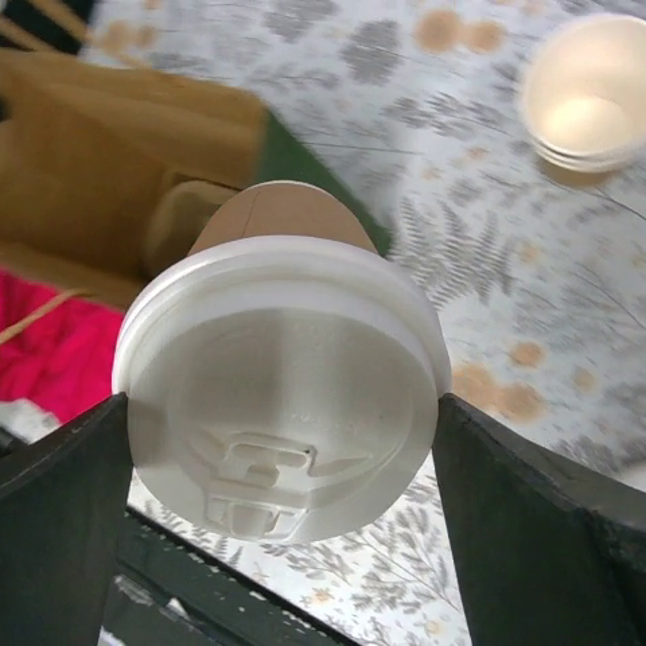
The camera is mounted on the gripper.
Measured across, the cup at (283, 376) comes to 0.08 m.
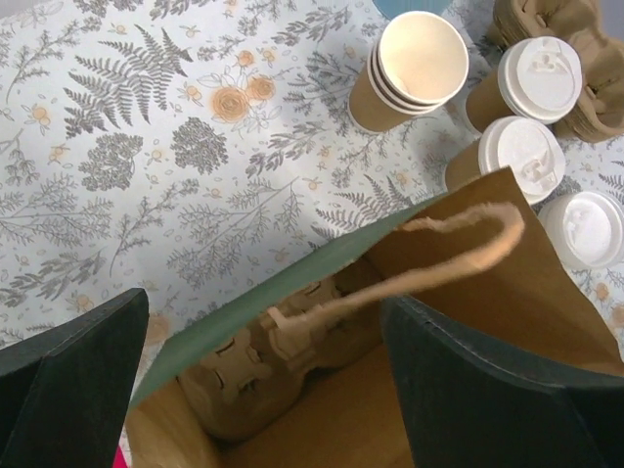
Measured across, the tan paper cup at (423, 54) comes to 0.09 m.
